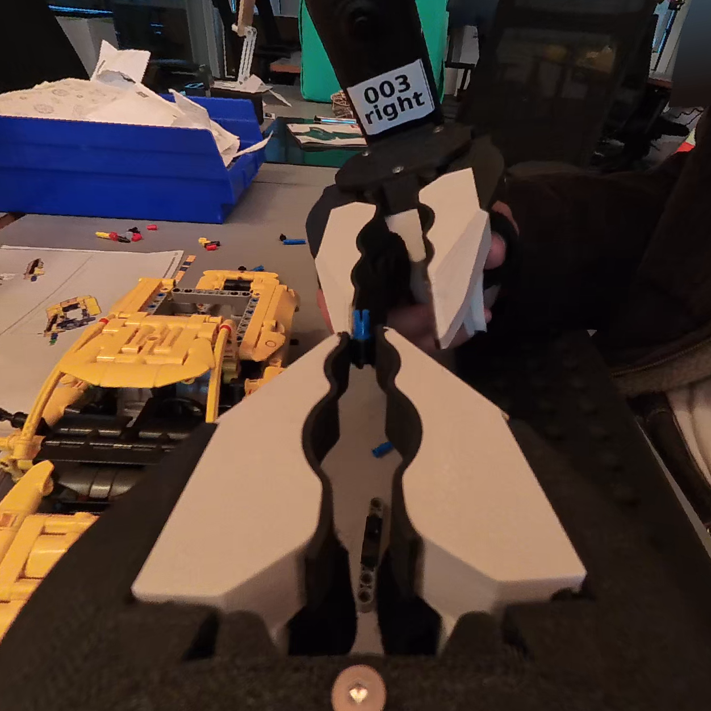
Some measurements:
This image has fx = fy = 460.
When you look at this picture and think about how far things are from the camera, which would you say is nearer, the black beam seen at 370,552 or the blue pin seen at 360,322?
It looks like the blue pin is nearer.

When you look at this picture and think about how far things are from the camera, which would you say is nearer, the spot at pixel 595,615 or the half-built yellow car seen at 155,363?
It looks like the spot at pixel 595,615 is nearer.

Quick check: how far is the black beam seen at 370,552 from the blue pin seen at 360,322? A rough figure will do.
approx 12 centimeters

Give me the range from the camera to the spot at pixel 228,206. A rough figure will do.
The camera is 55 centimeters from the spot at pixel 228,206.

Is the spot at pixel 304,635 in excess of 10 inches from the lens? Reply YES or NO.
NO.

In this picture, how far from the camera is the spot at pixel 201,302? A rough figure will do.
The spot at pixel 201,302 sits about 33 centimeters away.

